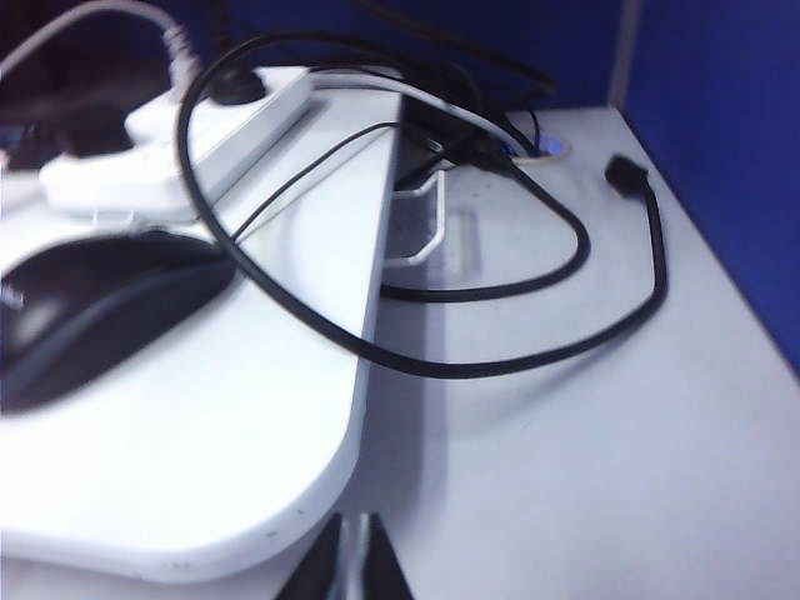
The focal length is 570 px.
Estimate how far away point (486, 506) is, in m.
0.219
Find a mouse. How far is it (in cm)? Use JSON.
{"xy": [88, 300], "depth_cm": 20.5}
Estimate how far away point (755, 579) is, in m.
0.196
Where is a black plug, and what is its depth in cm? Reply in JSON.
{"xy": [626, 175], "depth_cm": 40.6}
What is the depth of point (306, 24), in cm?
50.3
